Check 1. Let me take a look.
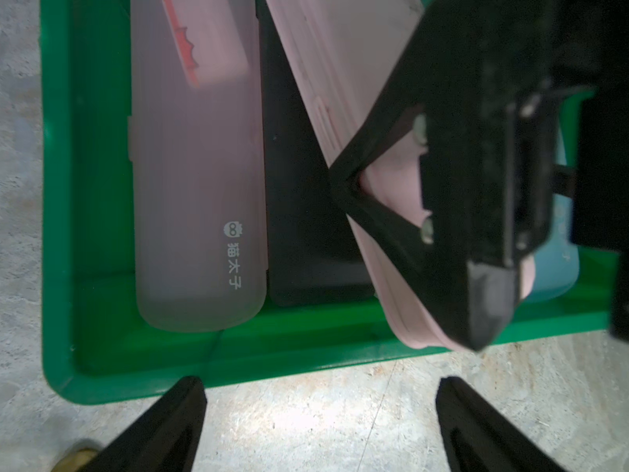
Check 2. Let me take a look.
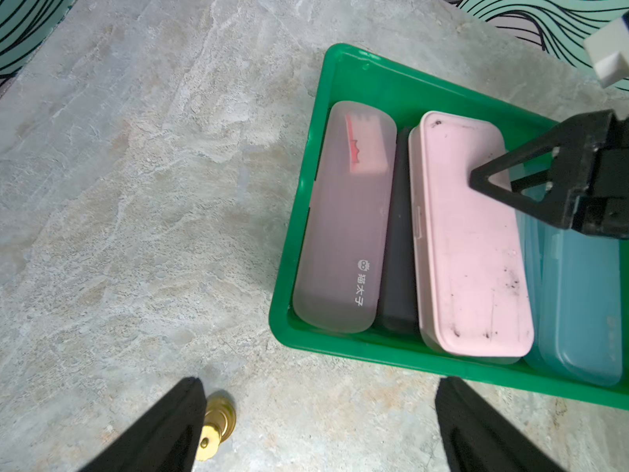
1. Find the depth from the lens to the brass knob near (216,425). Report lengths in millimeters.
175 millimetres
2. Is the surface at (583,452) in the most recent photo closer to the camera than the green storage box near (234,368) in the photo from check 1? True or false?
false
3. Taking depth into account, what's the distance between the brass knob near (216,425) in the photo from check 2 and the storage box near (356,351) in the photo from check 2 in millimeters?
103 millimetres
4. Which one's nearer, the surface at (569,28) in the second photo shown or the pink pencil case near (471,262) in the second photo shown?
the pink pencil case near (471,262) in the second photo shown
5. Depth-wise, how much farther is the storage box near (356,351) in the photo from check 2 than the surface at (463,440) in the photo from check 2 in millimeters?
100 millimetres
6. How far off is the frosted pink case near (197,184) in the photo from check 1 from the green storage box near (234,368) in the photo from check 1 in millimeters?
100 millimetres
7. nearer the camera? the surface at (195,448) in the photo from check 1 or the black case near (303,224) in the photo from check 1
the surface at (195,448) in the photo from check 1
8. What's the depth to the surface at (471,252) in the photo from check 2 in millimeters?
222 millimetres
